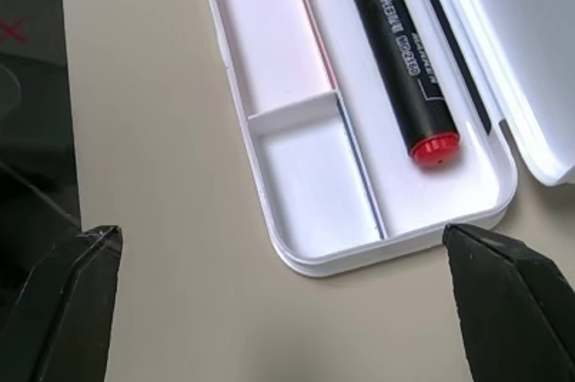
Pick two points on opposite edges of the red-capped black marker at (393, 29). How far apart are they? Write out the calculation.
True span: about 1.7 cm
Edge pixels: (368, 39), (412, 23)
Apparent span = sqrt((412 - 368)^2 + (39 - 23)^2) = 47 px
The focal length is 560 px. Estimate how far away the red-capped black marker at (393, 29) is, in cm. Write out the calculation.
Distance from the camera = focal length * true span / apparent span = 560 * 1.7 / 47 = 20.3 cm
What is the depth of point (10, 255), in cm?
106.5
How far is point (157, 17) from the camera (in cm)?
25.3
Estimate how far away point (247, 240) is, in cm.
21.1
